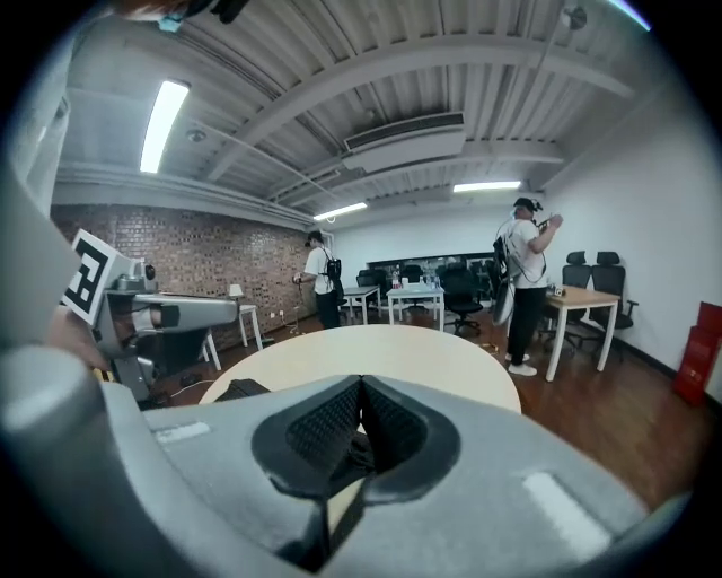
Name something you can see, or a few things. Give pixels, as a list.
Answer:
- bag [239, 391]

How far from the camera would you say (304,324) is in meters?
3.75

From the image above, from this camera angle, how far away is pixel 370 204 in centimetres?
412.8

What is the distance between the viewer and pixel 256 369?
57.0 centimetres

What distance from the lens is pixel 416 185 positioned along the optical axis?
350.5 cm

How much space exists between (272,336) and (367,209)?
358.7cm

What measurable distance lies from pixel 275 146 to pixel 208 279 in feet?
7.28

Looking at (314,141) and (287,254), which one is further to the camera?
(287,254)

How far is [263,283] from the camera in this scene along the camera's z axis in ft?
10.28

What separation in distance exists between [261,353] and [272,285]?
9.937 feet

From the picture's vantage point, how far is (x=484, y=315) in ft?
9.95

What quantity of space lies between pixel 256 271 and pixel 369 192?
3.07 m

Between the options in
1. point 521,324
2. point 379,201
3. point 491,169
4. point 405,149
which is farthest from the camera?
point 379,201

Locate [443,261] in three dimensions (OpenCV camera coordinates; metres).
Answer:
(2.043, -0.729, 4.098)

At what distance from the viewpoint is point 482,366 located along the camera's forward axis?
0.49 metres

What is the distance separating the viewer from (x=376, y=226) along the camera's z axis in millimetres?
4474

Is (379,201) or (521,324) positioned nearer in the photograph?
(521,324)

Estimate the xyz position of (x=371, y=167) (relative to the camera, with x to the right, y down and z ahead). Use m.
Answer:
(0.108, -1.804, 2.193)
